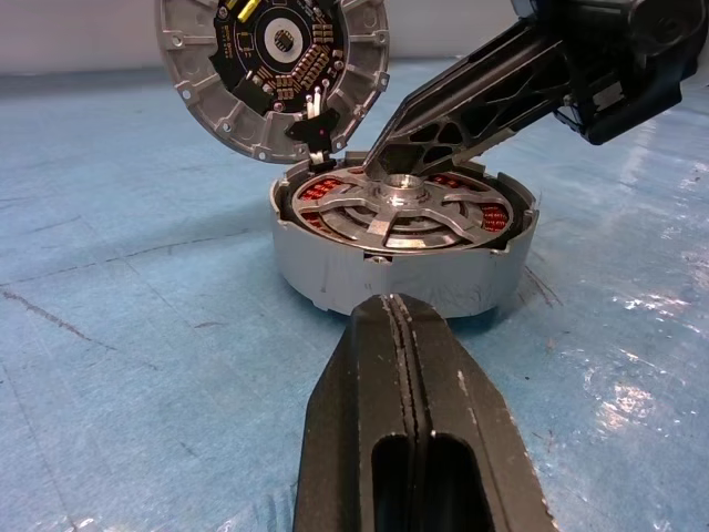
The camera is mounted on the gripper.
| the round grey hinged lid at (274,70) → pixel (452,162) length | 3.1 in |
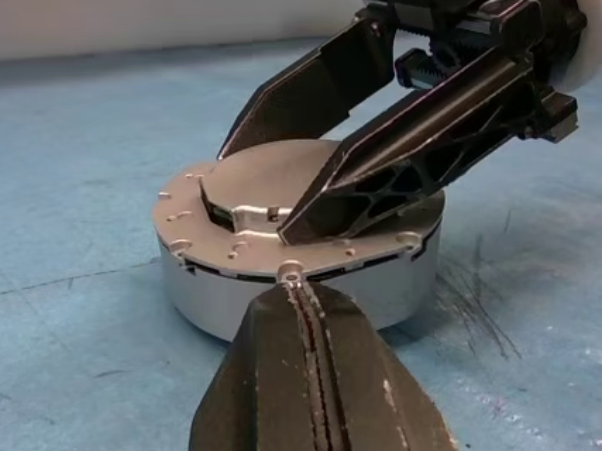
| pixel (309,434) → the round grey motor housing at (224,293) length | 3.8 in |
